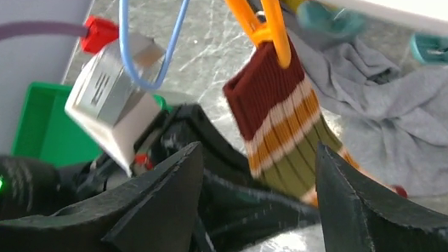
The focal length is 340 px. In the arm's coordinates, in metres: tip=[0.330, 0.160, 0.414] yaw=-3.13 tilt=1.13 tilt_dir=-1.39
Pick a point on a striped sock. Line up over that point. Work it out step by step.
Striped sock: at (273, 100)
Where the gripper would land: (359, 175)
Error right in the image ~ -0.012 m
Error up in the image ~ 0.036 m
Image right, in the arm's axes = (cos(yaw), sin(yaw)) = (cos(-3.13), sin(-3.13)) = (-1.000, -0.012)
Image up, in the arm's axes = (-sin(yaw), cos(yaw)) = (0.012, -1.000)
Move = error right * image right + error up * image up = -0.012 * (-1.000, -0.012) + 0.036 * (0.012, -1.000) = (0.012, -0.036) m
Target = tip + move = (0.330, 0.160) + (0.012, -0.036) = (0.342, 0.124) m
Length of the move = sqrt(0.012**2 + (-0.036)**2) = 0.038 m
Lined up already (within 0.02 m)? 0.038 >= 0.02, so no
